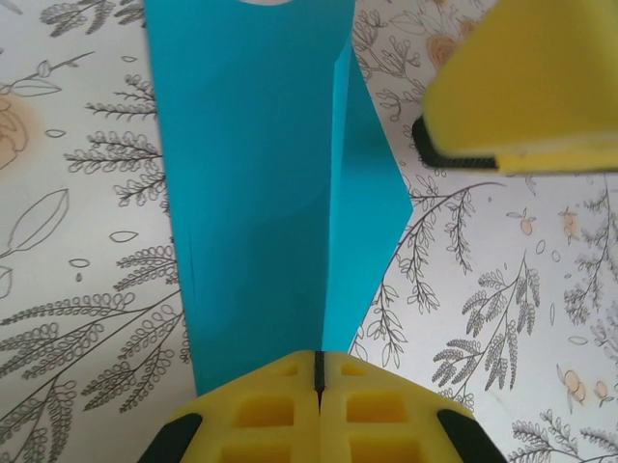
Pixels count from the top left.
closest to lens, the paper at pixel (261, 174) or the surface at (70, 194): the surface at (70, 194)
3D dist the surface at (467, 89) to the paper at pixel (261, 174): 76 mm
the surface at (236, 51) depth: 146 mm
the surface at (70, 194)–the surface at (137, 57) distance: 56 mm
